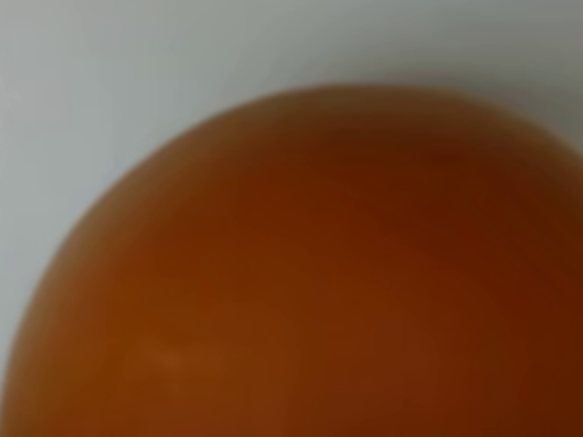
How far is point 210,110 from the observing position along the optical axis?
15.1 cm

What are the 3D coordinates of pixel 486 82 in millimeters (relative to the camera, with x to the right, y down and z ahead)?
(24, -17, 148)

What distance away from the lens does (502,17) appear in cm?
14.8

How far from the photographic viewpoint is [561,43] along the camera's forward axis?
14.7cm

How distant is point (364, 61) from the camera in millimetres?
149

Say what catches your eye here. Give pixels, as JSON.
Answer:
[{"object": "peach", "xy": [370, 360]}]

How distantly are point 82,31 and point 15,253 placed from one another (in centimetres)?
2.9

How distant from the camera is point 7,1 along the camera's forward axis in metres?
0.154

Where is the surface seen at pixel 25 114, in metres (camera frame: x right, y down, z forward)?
(-0.033, -0.013, 0.153)

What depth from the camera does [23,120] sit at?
153 millimetres

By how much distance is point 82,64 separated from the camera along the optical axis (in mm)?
153

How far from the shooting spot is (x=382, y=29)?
0.149m
